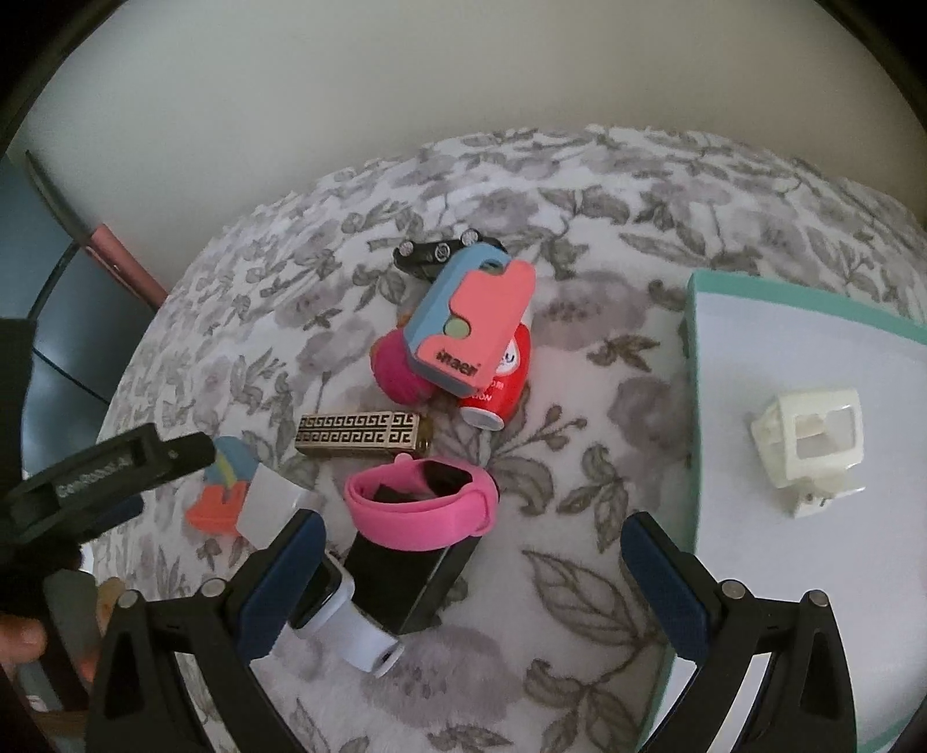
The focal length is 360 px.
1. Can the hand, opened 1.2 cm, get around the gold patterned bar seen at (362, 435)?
No
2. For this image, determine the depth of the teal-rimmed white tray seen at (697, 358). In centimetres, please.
About 11.9 cm
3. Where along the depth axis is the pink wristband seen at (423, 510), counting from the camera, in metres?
About 0.114 m
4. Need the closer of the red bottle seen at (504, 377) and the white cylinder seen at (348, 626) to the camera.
The white cylinder
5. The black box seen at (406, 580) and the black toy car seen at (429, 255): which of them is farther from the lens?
The black toy car
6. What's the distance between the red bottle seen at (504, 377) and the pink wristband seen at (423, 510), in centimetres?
About 7.2 cm
